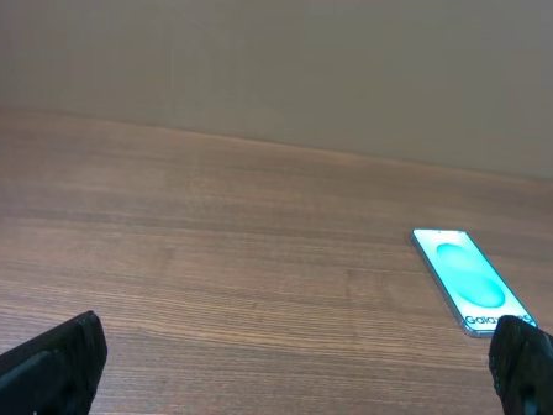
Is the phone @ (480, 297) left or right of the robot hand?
right
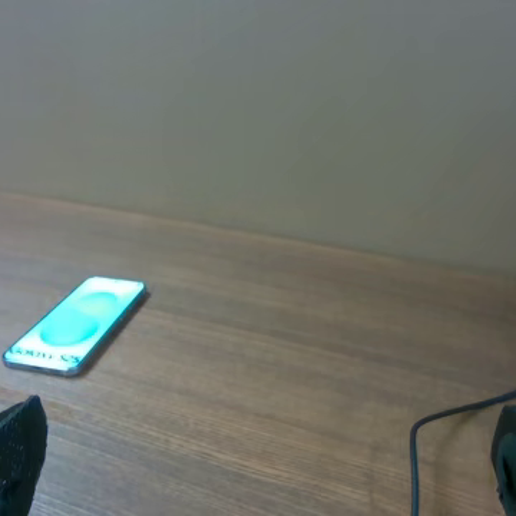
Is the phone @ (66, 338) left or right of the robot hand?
left
